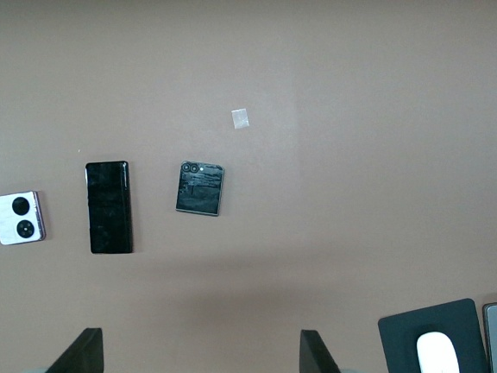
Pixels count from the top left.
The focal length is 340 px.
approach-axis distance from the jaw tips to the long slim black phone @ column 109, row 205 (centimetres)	40.6
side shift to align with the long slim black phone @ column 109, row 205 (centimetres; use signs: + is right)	-18.4
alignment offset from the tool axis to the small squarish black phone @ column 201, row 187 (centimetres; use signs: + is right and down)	[-2.7, -6.6]
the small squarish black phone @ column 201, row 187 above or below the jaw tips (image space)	above
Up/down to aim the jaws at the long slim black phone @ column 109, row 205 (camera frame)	up
